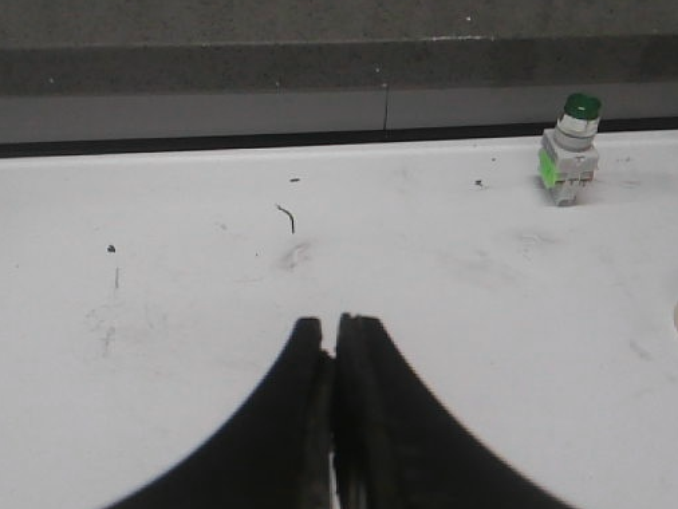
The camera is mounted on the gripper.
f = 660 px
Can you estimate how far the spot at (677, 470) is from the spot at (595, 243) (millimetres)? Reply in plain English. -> The distance from the spot at (595, 243) to the spot at (677, 470) is 170 millimetres.
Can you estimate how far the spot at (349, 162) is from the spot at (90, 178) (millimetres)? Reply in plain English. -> The distance from the spot at (90, 178) to the spot at (349, 162) is 202 millimetres.
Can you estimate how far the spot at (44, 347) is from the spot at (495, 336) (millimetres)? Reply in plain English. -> The distance from the spot at (495, 336) to the spot at (44, 347) is 270 millimetres.
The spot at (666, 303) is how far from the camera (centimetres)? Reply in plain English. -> From the viewpoint of this photo, the spot at (666, 303) is 42.9 centimetres away.
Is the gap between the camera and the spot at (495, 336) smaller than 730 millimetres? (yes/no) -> Yes.
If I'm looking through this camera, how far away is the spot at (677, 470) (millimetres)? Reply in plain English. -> The spot at (677, 470) is at a depth of 348 millimetres.
